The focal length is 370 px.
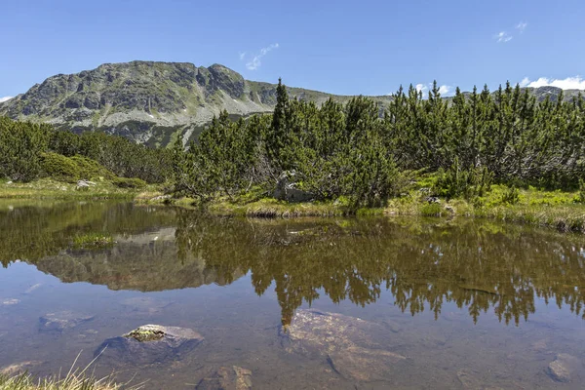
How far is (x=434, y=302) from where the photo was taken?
11.1 m

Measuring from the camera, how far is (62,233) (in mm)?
25422

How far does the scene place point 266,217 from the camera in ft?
113

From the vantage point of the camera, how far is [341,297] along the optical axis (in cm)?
1189

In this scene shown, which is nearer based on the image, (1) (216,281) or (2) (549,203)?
(1) (216,281)

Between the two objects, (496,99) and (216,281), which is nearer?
(216,281)

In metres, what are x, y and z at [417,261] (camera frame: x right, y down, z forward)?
(5.45, 2.90, 15.98)

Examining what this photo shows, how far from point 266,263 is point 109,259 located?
7.81m

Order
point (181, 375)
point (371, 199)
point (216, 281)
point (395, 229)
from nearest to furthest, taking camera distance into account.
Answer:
point (181, 375) < point (216, 281) < point (395, 229) < point (371, 199)

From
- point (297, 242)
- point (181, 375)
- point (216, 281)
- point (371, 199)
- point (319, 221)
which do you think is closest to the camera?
point (181, 375)

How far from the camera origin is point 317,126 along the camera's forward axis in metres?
40.2

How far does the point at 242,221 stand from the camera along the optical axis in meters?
32.0

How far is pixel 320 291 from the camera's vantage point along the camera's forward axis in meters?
12.5

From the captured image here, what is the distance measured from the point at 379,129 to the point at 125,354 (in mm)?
41164

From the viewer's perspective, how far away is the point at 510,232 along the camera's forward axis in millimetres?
22875

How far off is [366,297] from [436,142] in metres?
32.9

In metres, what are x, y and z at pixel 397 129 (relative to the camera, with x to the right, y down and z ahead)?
(12.52, -7.86, 43.91)

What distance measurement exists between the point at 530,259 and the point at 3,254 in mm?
25465

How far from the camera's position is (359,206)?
35.3 m

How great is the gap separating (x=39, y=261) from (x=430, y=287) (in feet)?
57.3

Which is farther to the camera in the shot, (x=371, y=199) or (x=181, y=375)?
(x=371, y=199)

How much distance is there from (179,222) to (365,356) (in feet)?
92.0

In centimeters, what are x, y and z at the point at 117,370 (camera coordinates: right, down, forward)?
(-352, 352, 740)
